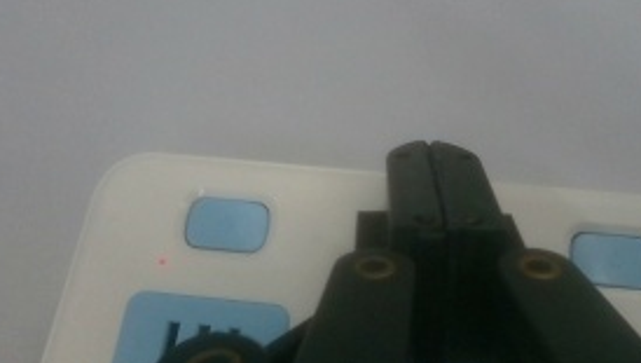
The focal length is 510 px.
Give the depth of point (17, 240) relative to the camera. Report lengths in cm. Digits only. 15.3
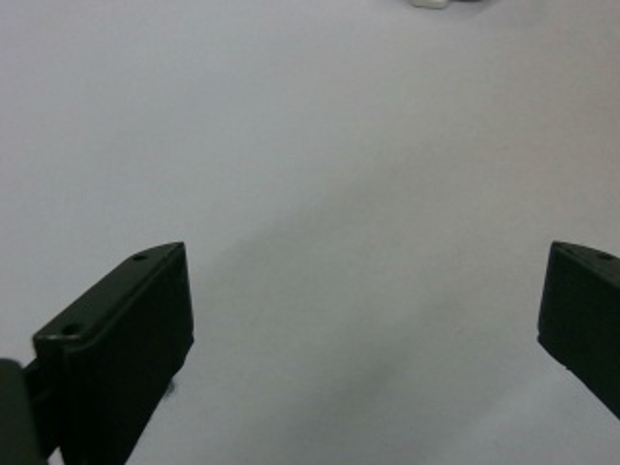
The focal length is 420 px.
Give the depth of point (208, 150) relative to the camera. Report lengths in cm. Digits only. 22.5
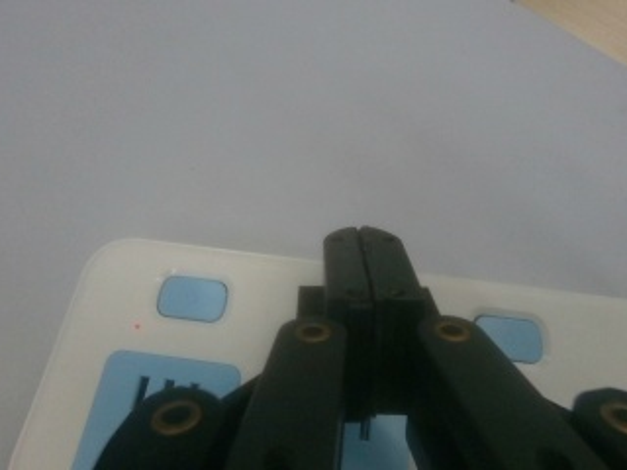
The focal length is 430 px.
Give the depth of point (48, 257) relative to the camera. Report lengths in cm. Digits only. 15.1
